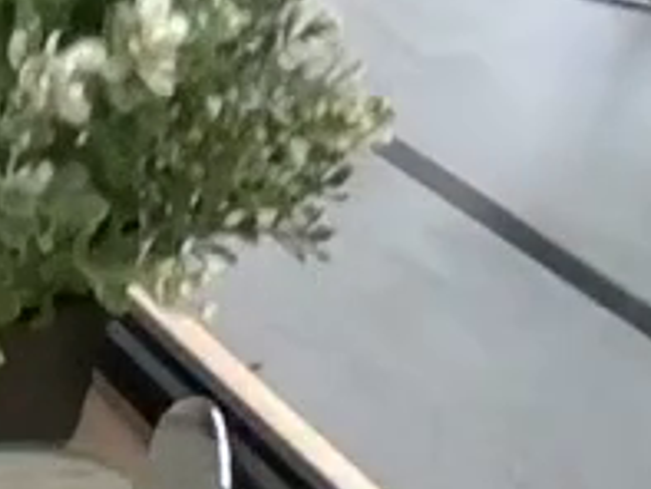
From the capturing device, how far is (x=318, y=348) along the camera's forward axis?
5.988 feet

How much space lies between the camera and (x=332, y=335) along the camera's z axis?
73.35 inches

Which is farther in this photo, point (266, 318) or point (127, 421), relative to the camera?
point (266, 318)

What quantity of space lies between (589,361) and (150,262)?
5.937 ft

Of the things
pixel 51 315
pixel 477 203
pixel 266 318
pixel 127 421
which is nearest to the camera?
pixel 51 315

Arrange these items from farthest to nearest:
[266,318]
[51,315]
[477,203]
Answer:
[477,203] → [266,318] → [51,315]

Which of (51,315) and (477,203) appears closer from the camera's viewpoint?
(51,315)

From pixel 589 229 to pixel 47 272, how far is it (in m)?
2.150

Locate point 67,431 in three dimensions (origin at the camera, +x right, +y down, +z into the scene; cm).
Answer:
(-8.2, 5.9, 33.1)

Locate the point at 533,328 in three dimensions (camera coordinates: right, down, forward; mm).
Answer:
(356, 155, 2002)

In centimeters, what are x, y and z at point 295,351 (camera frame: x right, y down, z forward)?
(-5.3, 18.0, 181.1)

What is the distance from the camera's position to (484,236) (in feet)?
7.210

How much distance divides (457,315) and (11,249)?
5.870 ft

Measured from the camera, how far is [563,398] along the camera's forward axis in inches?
73.40

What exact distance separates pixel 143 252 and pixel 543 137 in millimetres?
2392

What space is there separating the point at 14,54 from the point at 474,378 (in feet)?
5.597

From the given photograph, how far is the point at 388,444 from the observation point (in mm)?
1684

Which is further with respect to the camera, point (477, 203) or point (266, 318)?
point (477, 203)

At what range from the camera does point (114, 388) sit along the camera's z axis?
36.1cm

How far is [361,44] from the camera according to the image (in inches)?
107.63

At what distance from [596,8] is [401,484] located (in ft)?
6.259

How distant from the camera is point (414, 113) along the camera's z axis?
2522 millimetres

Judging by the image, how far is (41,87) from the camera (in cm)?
19.7
